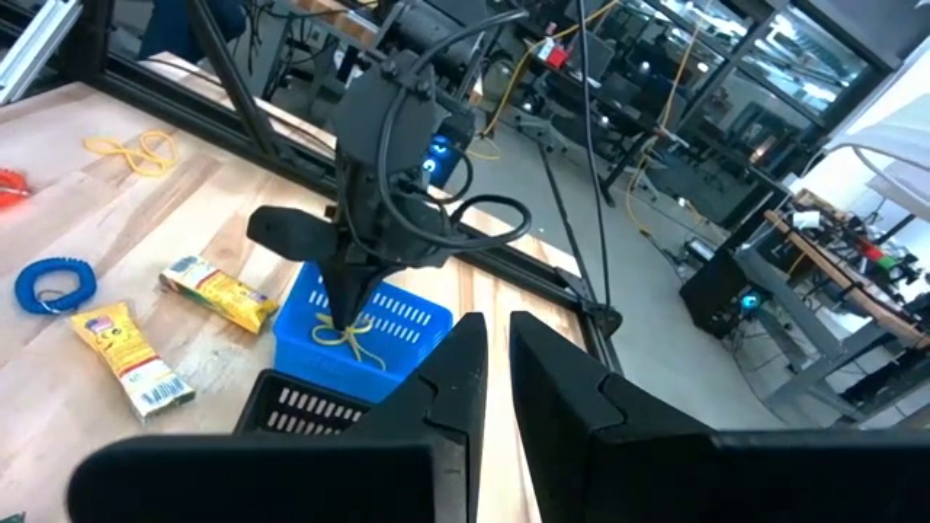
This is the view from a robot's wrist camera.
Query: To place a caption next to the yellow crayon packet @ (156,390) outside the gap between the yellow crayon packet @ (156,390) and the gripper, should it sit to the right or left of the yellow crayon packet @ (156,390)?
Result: left
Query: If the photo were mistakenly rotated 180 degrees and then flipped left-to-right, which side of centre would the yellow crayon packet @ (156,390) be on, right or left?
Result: left
